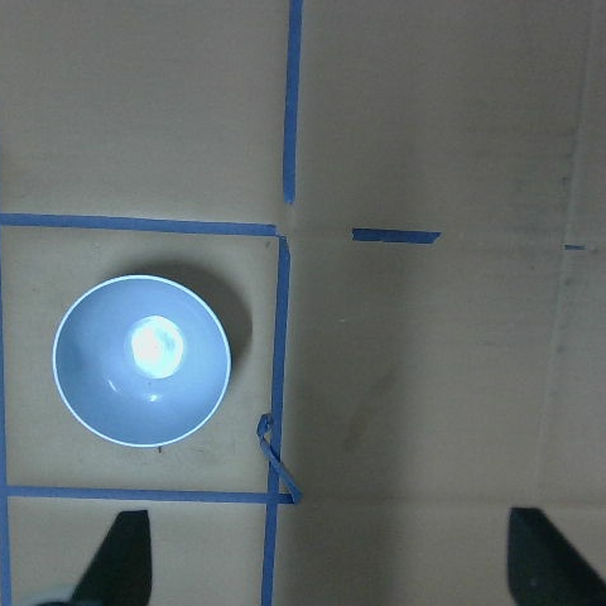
How far are the gripper fingertips from the blue bowl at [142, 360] in cm? Leave out the unit. 36.3
